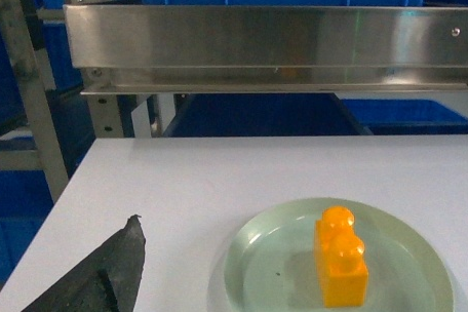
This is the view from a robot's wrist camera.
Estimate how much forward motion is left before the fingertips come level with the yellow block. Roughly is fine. ~6 inches
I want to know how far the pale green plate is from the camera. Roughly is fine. ~13 inches
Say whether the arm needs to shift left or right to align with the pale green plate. left
